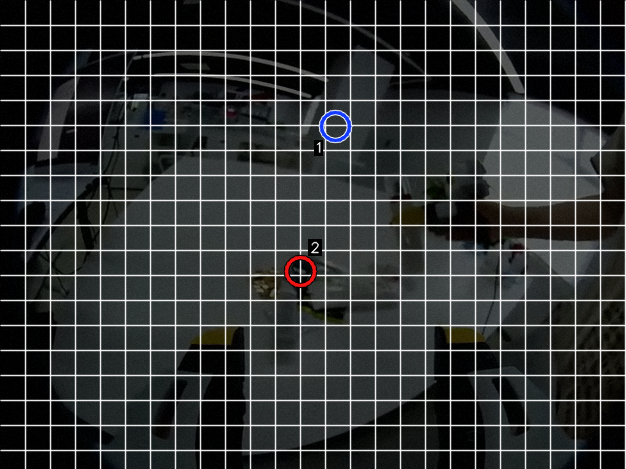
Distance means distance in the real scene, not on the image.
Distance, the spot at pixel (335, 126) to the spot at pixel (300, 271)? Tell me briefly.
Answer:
Around 267.3 centimeters.
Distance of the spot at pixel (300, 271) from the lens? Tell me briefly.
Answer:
I'd estimate 38.7 centimeters.
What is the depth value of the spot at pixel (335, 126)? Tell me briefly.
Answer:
The depth is 252.0 centimeters.
